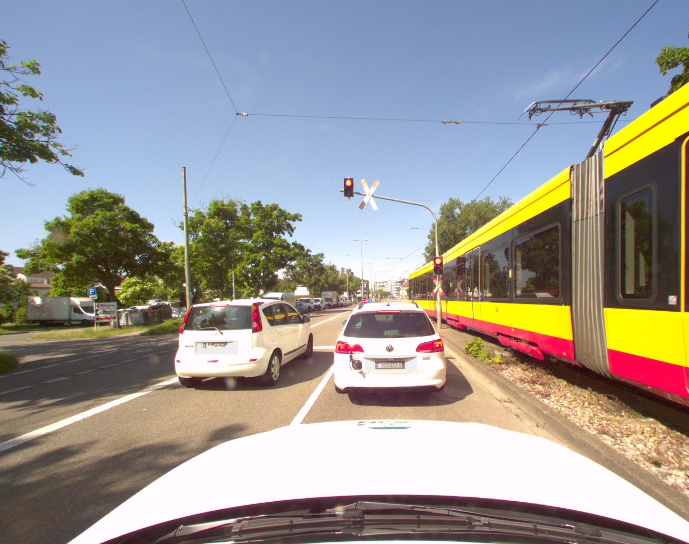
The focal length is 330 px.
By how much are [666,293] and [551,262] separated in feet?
8.05

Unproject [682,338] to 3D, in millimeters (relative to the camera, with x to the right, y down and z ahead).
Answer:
(3117, 602, 2648)

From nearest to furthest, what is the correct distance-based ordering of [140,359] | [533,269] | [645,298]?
[645,298]
[533,269]
[140,359]

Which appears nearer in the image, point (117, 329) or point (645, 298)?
point (645, 298)

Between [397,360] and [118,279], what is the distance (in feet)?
95.1

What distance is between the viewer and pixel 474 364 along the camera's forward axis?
638 cm

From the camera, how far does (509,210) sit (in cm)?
694

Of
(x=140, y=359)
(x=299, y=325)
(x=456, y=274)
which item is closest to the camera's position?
(x=299, y=325)

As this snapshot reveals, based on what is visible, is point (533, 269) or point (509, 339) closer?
point (533, 269)

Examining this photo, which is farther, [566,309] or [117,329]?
[117,329]

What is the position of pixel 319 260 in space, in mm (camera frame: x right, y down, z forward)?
(-3906, -1835, 56040)

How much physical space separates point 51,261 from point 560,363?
27178 millimetres

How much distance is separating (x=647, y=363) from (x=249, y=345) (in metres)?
5.36

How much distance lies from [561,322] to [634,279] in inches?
66.6

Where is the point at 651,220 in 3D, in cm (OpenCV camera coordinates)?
(316, -53, 308)

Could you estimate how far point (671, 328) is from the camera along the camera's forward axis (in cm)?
277

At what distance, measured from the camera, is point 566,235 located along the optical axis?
15.6 feet

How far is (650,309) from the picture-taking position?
9.87ft

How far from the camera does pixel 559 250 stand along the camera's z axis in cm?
484

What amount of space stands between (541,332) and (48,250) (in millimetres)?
28936

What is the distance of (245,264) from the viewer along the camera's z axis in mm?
33109

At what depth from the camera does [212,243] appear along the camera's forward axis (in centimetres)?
2552

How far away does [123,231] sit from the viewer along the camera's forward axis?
2370 cm
